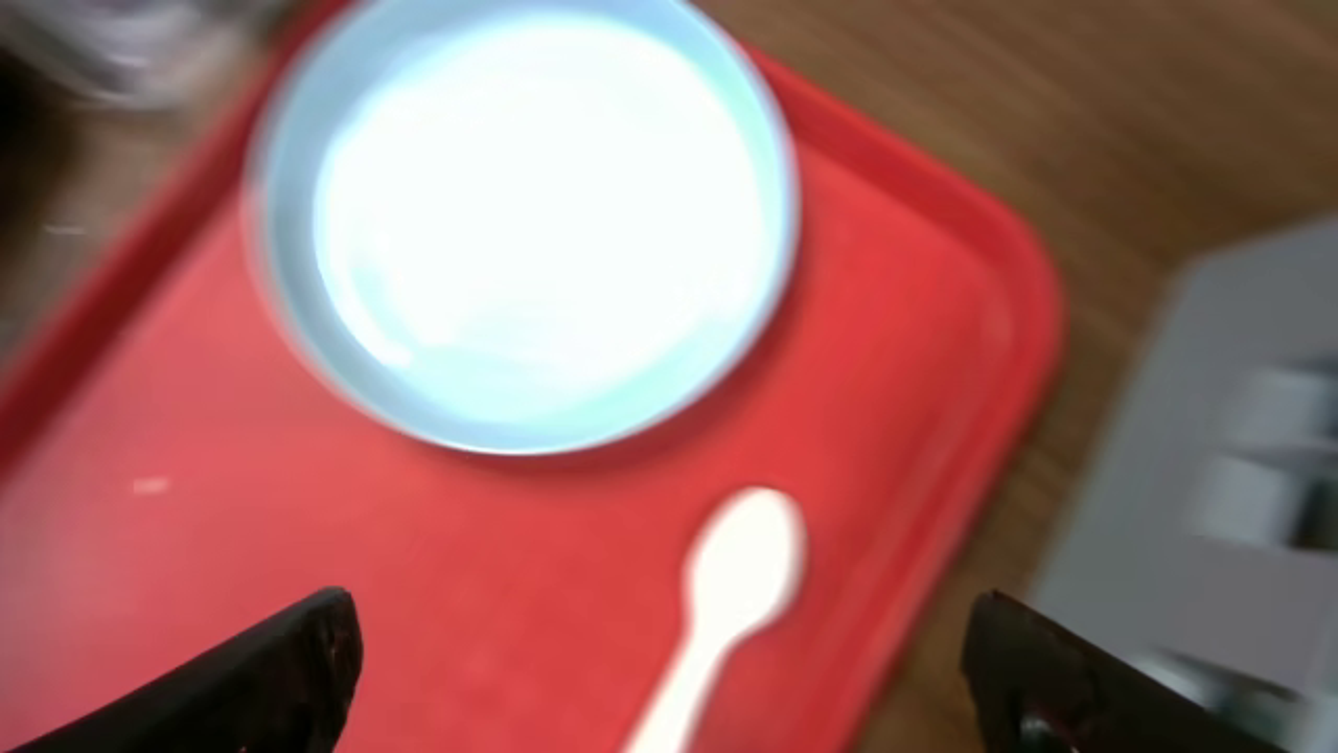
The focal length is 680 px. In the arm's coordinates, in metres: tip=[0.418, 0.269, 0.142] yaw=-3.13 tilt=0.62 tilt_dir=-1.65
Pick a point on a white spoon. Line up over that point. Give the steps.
White spoon: at (722, 597)
Where the gripper would land: (638, 552)
Offset right in the image ≈ 0.029 m
Offset up in the image ≈ -0.014 m
Image right, in the arm's axes = (cos(yaw), sin(yaw)) = (cos(-3.13), sin(-3.13)) = (-1.000, -0.012)
Image up, in the arm's axes = (-sin(yaw), cos(yaw)) = (0.012, -1.000)
Move = offset right × image right + offset up × image up = 0.029 × (-1.000, -0.012) + (-0.014) × (0.012, -1.000) = (-0.029, 0.014) m
New position = tip + move = (0.418, 0.269) + (-0.029, 0.014) = (0.389, 0.283) m
Length of the move = √((-0.029)² + 0.014²) = 0.032 m
Already lined up (within 0.02 m)? 0.032 ≥ 0.02, so no
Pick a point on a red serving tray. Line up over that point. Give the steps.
Red serving tray: at (316, 546)
Where the gripper would land: (638, 552)
Offset right in the image ≈ -0.111 m
Offset up in the image ≈ 0.001 m
Image right, in the arm's axes = (cos(yaw), sin(yaw)) = (cos(-3.13), sin(-3.13)) = (-1.000, -0.012)
Image up, in the arm's axes = (-sin(yaw), cos(yaw)) = (0.012, -1.000)
Move = offset right × image right + offset up × image up = -0.111 × (-1.000, -0.012) + 0.001 × (0.012, -1.000) = (0.111, 0.000) m
New position = tip + move = (0.418, 0.269) + (0.111, 0.000) = (0.529, 0.269) m
Length of the move = √(0.111² + 0.000²) = 0.111 m
Already lined up (within 0.02 m)? 0.111 ≥ 0.02, so no
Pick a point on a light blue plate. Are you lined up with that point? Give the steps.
Light blue plate: at (525, 218)
Where the gripper would land: (638, 552)
Offset right in the image ≈ -0.043 m
Offset up in the image ≈ 0.121 m
Image right, in the arm's axes = (cos(yaw), sin(yaw)) = (cos(-3.13), sin(-3.13)) = (-1.000, -0.012)
Image up, in the arm's axes = (-sin(yaw), cos(yaw)) = (0.012, -1.000)
Move = offset right × image right + offset up × image up = -0.043 × (-1.000, -0.012) + 0.121 × (0.012, -1.000) = (0.044, -0.120) m
New position = tip + move = (0.418, 0.269) + (0.044, -0.120) = (0.462, 0.149) m
Length of the move = √(0.044² + (-0.120)²) = 0.128 m
Lined up (within 0.02 m)? 0.128 ≥ 0.02, so no
